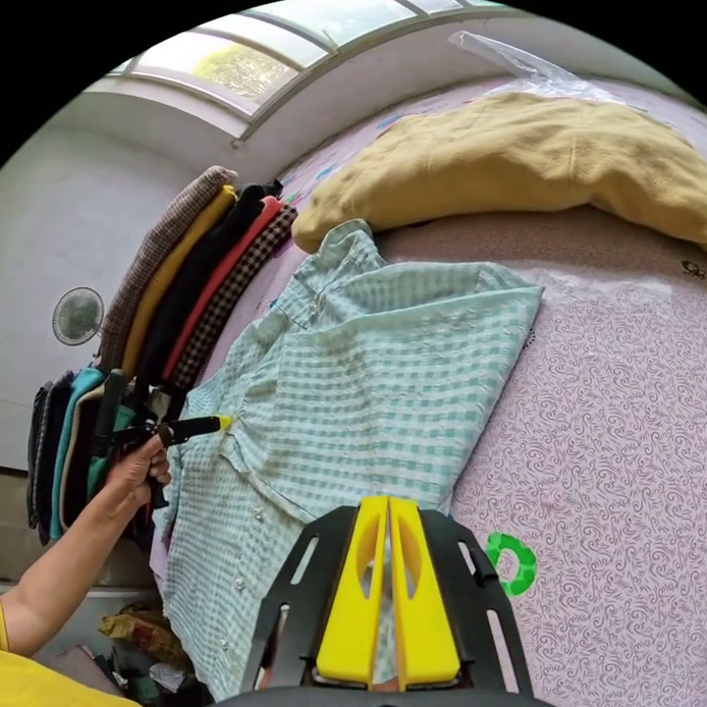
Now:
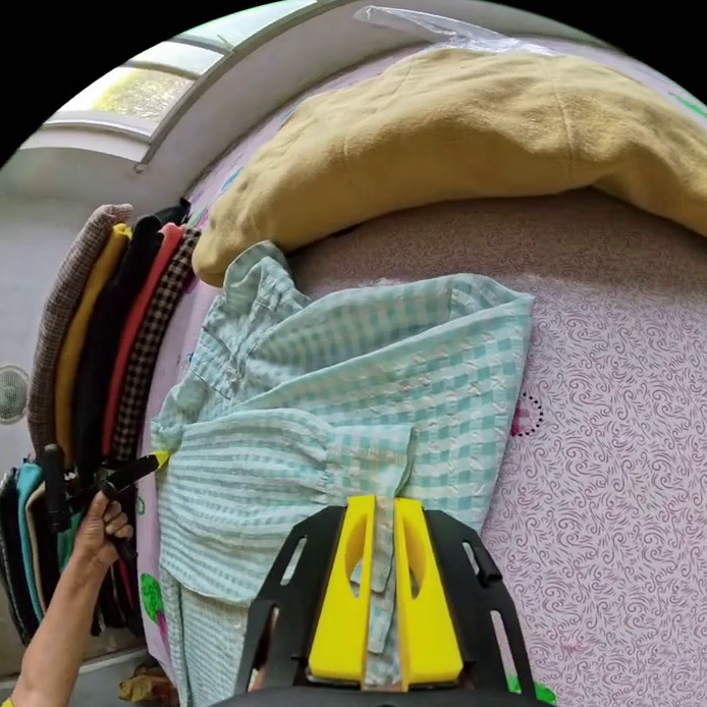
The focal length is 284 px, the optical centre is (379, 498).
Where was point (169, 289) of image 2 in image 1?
[260, 251]
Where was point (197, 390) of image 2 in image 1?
[278, 322]
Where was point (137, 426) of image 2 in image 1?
[201, 359]
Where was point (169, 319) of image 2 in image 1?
[254, 275]
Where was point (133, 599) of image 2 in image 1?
[150, 516]
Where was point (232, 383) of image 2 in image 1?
[311, 316]
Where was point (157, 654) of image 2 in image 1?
[158, 568]
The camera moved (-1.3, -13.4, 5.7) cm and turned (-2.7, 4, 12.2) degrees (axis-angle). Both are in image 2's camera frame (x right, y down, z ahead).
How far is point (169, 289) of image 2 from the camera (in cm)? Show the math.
In image 1: (260, 251)
Lens distortion: too large to triangulate
Depth ~ 47.0 cm
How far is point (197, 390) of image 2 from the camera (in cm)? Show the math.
In image 1: (278, 322)
Lens distortion: too large to triangulate
Depth ~ 35.8 cm
